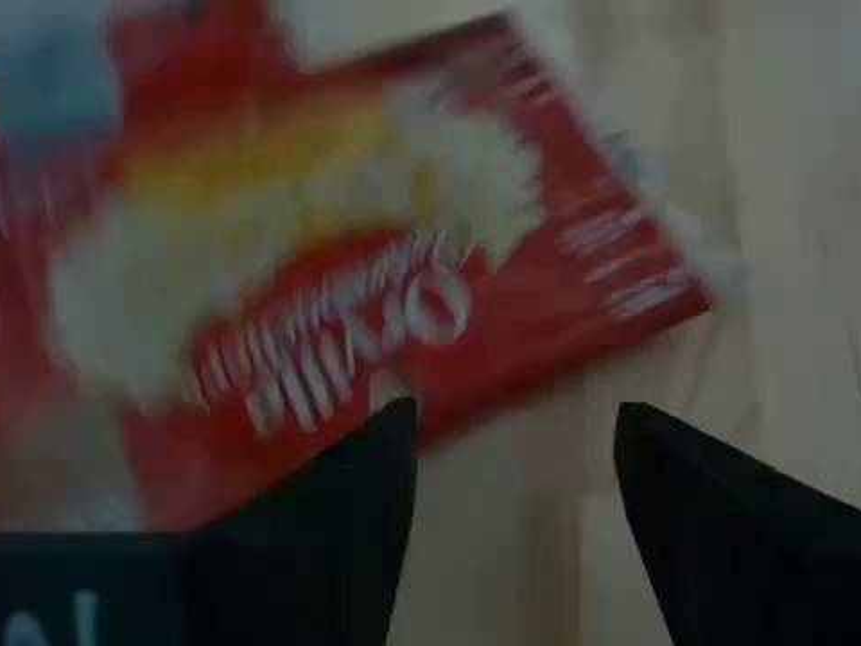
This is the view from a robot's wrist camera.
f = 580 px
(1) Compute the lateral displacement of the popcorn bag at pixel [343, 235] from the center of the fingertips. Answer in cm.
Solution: 4.1 cm to the left
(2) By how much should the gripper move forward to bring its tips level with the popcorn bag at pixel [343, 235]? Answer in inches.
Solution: 1.6 in
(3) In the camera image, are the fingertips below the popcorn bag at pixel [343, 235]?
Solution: yes
